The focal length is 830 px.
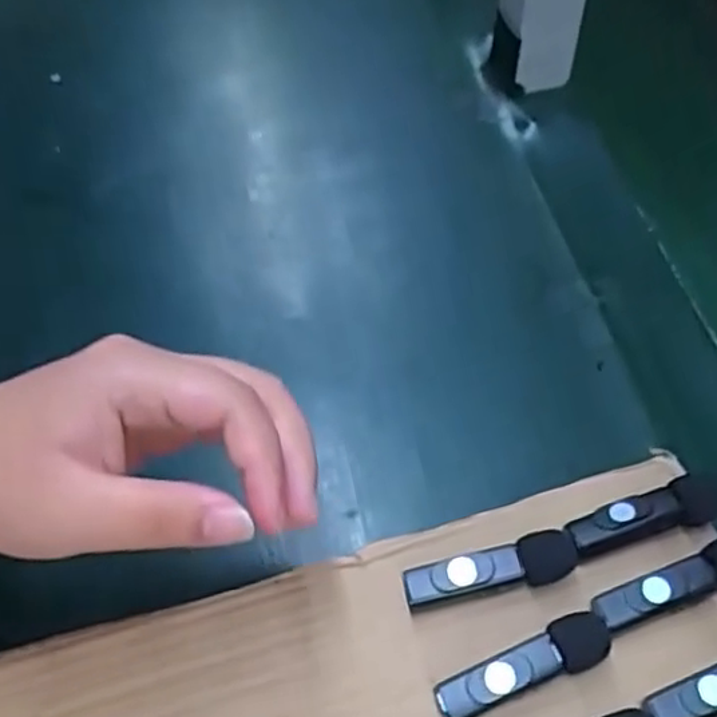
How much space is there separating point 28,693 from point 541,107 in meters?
0.45

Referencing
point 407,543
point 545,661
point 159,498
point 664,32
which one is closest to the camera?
point 159,498

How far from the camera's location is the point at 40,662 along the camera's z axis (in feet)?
1.03

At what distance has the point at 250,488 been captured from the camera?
0.869 feet

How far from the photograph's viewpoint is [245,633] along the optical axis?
31.6 cm

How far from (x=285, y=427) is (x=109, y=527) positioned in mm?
65

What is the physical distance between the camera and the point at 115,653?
31.4cm

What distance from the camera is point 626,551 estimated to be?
1.051 ft

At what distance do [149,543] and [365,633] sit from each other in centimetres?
9.9

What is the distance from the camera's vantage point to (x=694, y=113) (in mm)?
617

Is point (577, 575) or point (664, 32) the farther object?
point (664, 32)

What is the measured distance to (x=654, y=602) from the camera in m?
0.30

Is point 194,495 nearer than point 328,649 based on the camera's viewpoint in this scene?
Yes

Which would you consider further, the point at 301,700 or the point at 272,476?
the point at 301,700

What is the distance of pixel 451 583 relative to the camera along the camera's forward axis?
0.31 m

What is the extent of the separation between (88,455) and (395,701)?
13.9 centimetres

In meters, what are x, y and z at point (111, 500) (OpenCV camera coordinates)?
(-0.074, 0.043, 0.252)

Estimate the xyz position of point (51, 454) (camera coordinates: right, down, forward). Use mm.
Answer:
(-93, 29, 256)

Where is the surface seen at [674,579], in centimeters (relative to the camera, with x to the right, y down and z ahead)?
(11.7, 8.2, 30.1)

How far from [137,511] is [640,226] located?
1.165ft

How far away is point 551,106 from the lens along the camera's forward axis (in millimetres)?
545

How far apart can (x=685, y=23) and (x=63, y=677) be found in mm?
615

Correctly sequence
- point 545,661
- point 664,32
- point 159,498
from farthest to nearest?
point 664,32 → point 545,661 → point 159,498
